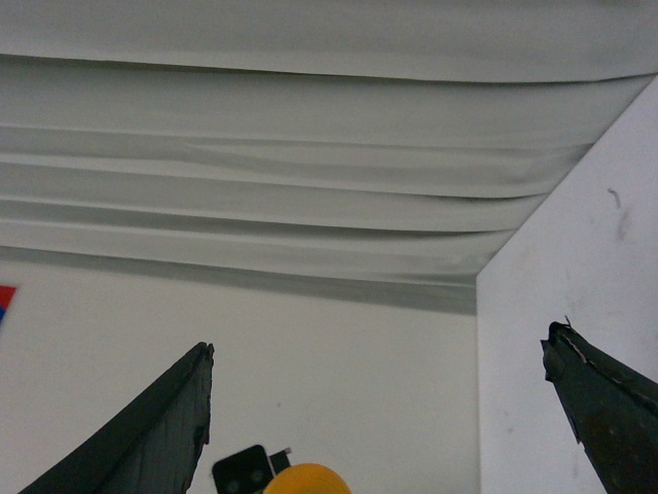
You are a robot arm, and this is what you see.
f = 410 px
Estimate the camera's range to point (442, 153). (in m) 0.52m
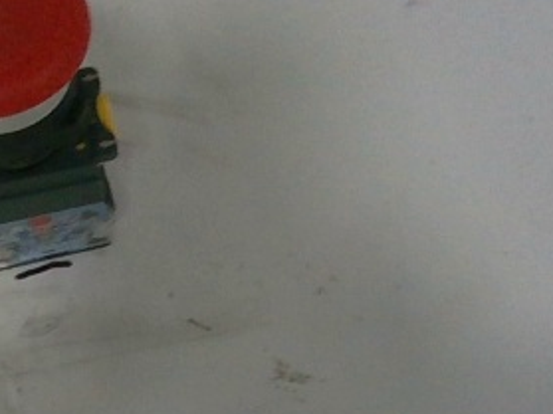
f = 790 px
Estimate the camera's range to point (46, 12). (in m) 0.14m
